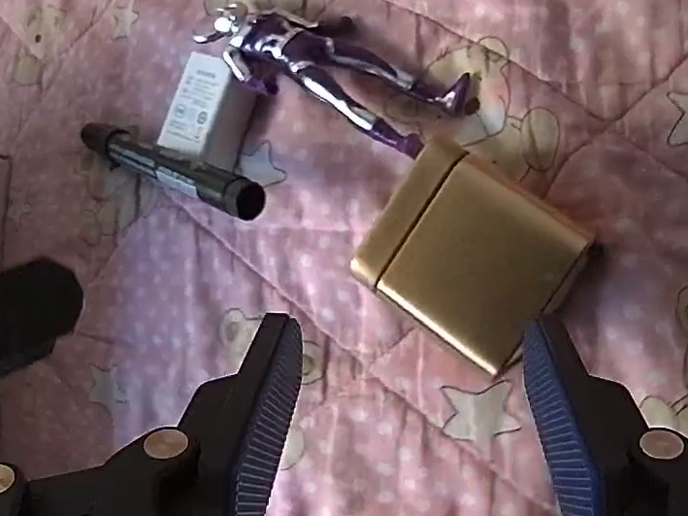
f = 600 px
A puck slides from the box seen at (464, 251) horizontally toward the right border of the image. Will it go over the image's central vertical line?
no
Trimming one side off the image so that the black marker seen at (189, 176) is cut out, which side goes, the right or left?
left
